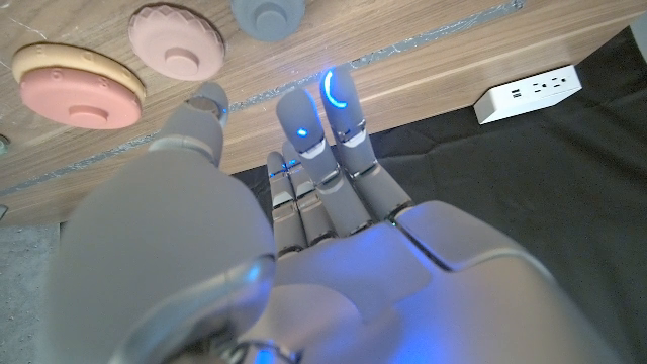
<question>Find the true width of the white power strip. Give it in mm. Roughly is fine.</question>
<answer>65 millimetres</answer>
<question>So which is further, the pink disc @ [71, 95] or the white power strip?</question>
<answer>the white power strip</answer>
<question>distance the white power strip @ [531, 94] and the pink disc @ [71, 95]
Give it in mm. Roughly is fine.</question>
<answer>658 millimetres</answer>
